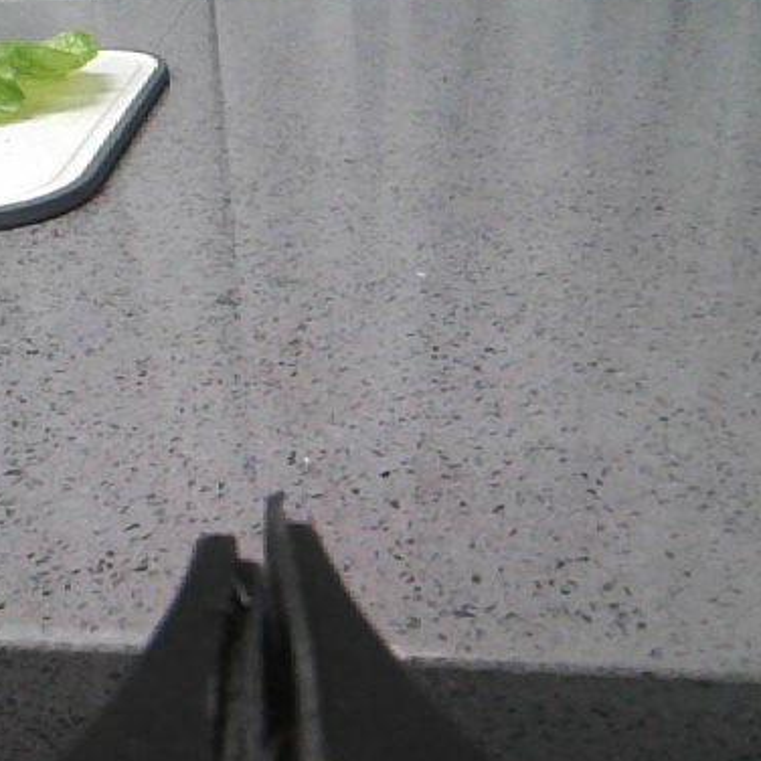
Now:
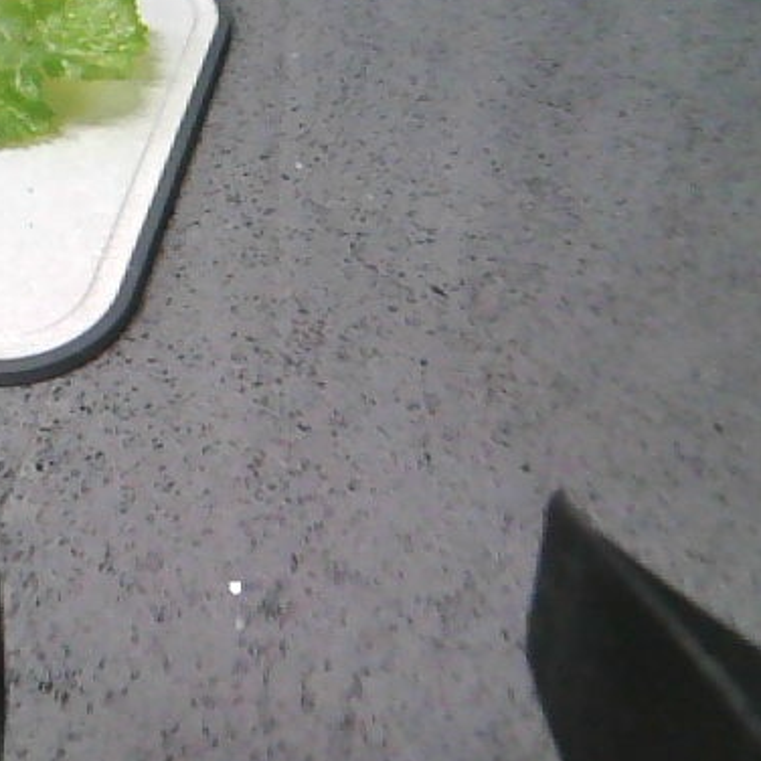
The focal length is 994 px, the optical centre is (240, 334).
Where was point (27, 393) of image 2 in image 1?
[8, 233]
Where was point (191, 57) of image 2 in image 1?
[137, 80]
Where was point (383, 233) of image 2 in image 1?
[301, 143]
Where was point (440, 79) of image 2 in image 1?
[340, 80]
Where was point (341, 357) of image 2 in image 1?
[272, 195]
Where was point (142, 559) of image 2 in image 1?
[111, 294]
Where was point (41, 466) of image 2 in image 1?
[22, 262]
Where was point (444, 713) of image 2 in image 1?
[379, 337]
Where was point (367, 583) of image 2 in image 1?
[306, 287]
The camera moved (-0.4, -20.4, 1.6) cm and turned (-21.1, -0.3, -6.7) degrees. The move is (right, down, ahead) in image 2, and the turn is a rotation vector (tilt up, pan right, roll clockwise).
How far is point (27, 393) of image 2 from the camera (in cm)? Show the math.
Match in image 1: (8, 233)
Lens distortion: small
Corrected for the turn = (8, 233) rotated by (21.1, 0.3, 6.7) degrees = (24, -200)
Disparity in y = -200 - 393 = -593 px
Pixels from centre = -200 - 334 = -534 px
Depth = (focal length * move down - pixels from centre * move ahead) / disparity = (994 * (-20.4) - (-534) * 1.6) / (-593) = (-20277.6 - (-854.4)) / (-593) = -19423.2 / (-593) = 32.8 cm
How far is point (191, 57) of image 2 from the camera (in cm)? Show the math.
Match in image 1: (137, 80)
Lens distortion: small
Corrected for the turn = (137, 80) rotated by (21.1, 0.3, 6.7) degrees = (184, -385)
Disparity in y = -385 - 57 = -442 px
Pixels from centre = -385 - 334 = -719 px
Depth = (focal length * move down - pixels from centre * move ahead) / disparity = (994 * (-20.4) - (-719) * 1.6) / (-442) = (-20277.6 - (-1150.4)) / (-442) = -19127.2 / (-442) = 43.3 cm
